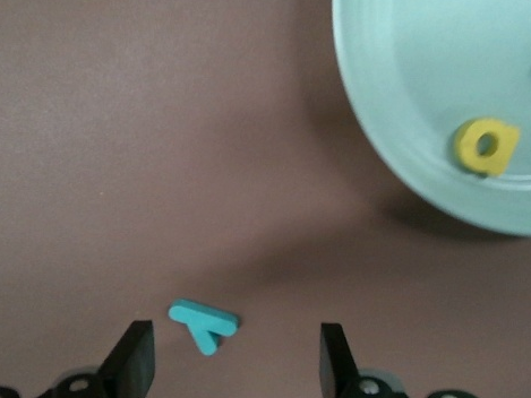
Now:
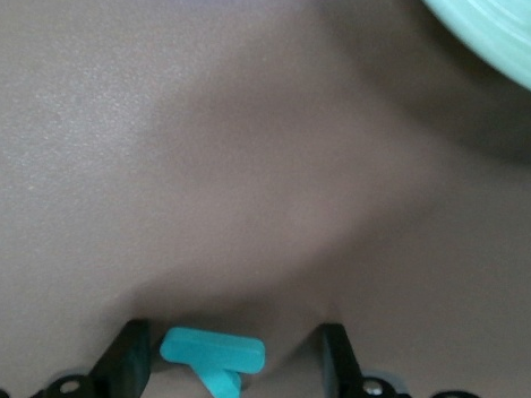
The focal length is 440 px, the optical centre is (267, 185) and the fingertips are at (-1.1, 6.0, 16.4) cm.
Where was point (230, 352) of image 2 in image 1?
[214, 320]
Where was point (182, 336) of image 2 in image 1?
[183, 305]
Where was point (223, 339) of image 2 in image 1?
[210, 311]
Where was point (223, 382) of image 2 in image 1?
[206, 339]
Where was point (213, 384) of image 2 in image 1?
[199, 339]
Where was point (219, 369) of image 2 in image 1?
[204, 330]
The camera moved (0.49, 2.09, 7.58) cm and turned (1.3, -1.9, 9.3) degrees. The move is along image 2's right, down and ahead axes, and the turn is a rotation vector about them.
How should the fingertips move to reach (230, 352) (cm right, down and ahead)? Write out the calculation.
In image 1: (214, 320)
Lens distortion: small
Without the rotation = (214, 320) rotated by (-1.3, 1.9, -9.3) degrees = (252, 336)
Parallax in x = 252 − 230 = 22 px
Pixels from centre = 252 − 267 = -15 px
Depth = (focal length × move right − pixels from centre × move ahead) / parallax = (440 × 0.49 − (-15) × 7.58) / 22 = (215.6 − (-113.7)) / 22 = 329.3 / 22 = 15.0 cm
Right of the camera = (x − centre x) × depth / focal length = (230 − 267) × 15.0 / 440 = -1.3 cm
Down from the camera = (y − centre y) × depth / focal length = (352 − 185) × 15.0 / 440 = 5.7 cm
From the fingertips = (right, down, depth) − fingertips = (-1.3, 5.7, 15.0) − (-1.1, 6.0, 16.4) = (-0.2, -0.3, -1.4) cm
Between the fingers? yes
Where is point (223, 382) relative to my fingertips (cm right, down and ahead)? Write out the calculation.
In image 1: (206, 339)
Lens distortion: small
Without the rotation = (206, 339) rotated by (-1.3, 1.9, -9.3) degrees = (247, 356)
Parallax in y = 356 − 382 = -26 px
Pixels from centre = 356 − 185 = 171 px
Depth = (focal length × move down − pixels from centre × move ahead) / parallax = (440 × 2.09 − 171 × 7.58) / (-26) = (919.6 − 1296.18) / (-26) = -376.58 / (-26) = 14.5 cm
Right of the camera = (x − centre x) × depth / focal length = (223 − 267) × 14.5 / 440 = -1.4 cm
Down from the camera = (y − centre y) × depth / focal length = (382 − 185) × 14.5 / 440 = 6.5 cm
From the fingertips = (right, down, depth) − fingertips = (-1.4, 6.5, 14.5) − (-1.1, 6.0, 16.4) = (-0.3, 0.5, -1.9) cm
Between the fingers? yes
